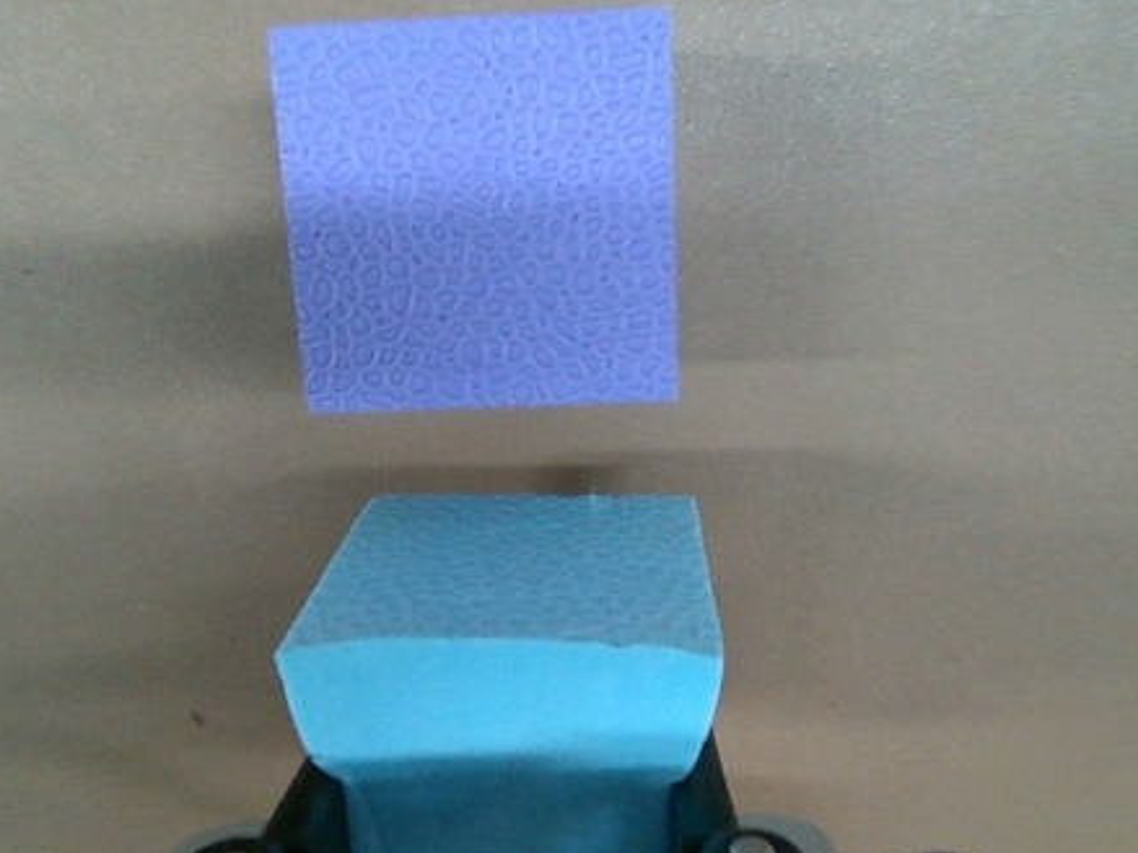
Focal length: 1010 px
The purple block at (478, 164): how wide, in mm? Looks like 59 millimetres.
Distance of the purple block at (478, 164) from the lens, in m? 0.151 metres from the camera.
